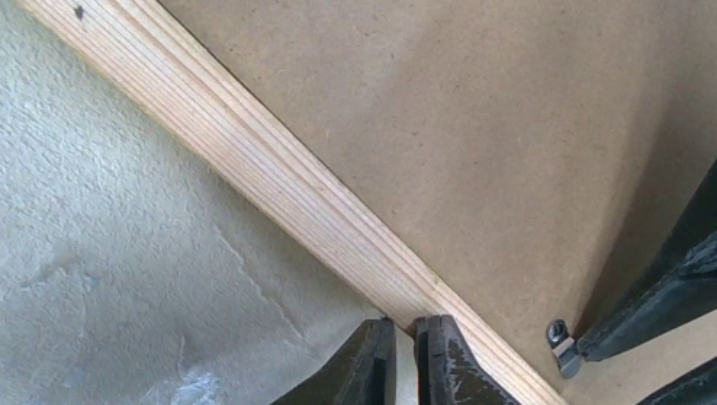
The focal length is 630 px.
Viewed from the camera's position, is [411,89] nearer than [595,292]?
Yes

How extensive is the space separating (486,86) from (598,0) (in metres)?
0.040

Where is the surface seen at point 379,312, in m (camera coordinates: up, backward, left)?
(-0.029, -0.163, -0.006)

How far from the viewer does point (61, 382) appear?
137mm

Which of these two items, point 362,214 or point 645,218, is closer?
point 362,214

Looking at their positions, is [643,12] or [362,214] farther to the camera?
[643,12]

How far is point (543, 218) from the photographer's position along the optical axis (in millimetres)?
169

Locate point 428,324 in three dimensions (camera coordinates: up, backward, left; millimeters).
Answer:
(-28, -140, -16)

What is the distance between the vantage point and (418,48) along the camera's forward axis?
0.475ft

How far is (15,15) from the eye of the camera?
11.9 centimetres

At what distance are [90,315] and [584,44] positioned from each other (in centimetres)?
13.5

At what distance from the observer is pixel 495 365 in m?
0.162

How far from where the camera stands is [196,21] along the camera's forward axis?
0.127 m

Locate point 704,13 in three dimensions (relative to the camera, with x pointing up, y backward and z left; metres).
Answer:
(0.056, -0.174, -0.103)

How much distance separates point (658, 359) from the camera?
205 mm

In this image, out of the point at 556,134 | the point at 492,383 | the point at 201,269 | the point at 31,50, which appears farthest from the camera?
the point at 556,134

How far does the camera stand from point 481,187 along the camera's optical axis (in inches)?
6.28

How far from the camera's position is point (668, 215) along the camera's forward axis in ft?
0.613

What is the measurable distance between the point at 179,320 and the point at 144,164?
0.035 metres

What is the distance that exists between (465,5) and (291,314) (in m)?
0.085

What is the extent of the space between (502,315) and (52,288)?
0.109 meters

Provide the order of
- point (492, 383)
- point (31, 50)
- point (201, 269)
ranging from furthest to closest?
1. point (201, 269)
2. point (31, 50)
3. point (492, 383)
